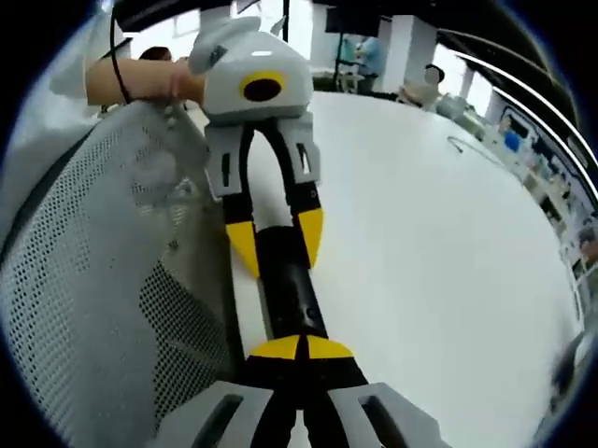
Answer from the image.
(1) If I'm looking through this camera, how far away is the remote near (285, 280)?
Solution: 14.4 cm from the camera.
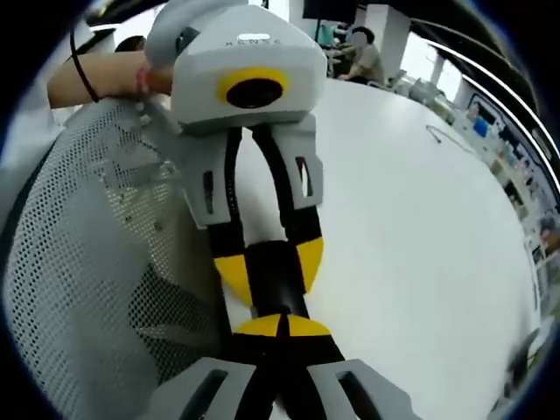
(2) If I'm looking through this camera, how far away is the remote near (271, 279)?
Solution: 12.8 cm from the camera.
